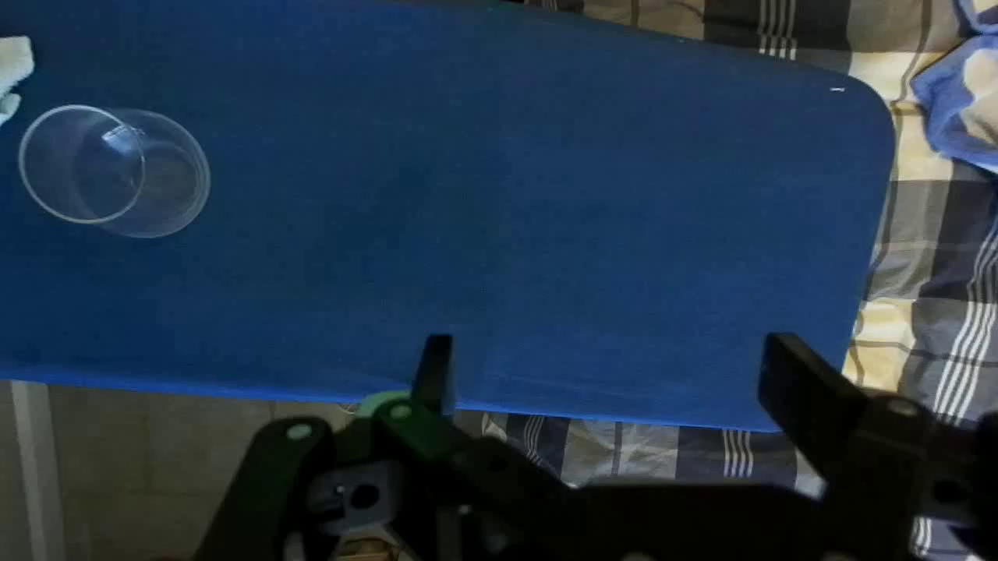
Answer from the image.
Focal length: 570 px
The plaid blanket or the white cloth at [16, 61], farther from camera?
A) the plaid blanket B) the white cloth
A) the plaid blanket

